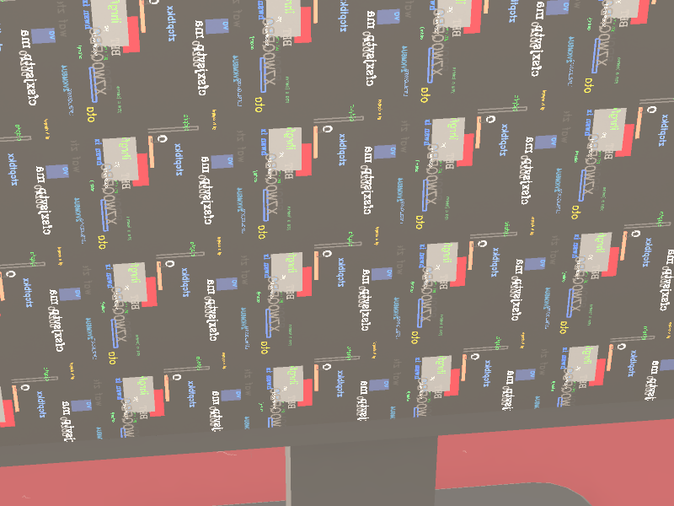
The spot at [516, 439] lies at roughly 96.3 cm from the camera.
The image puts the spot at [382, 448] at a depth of 79.3 cm.
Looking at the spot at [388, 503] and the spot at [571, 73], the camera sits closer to the spot at [571, 73].
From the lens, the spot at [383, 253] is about 71.7 cm away.
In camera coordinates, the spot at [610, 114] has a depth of 68.8 cm.
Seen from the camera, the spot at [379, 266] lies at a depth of 72.0 cm.
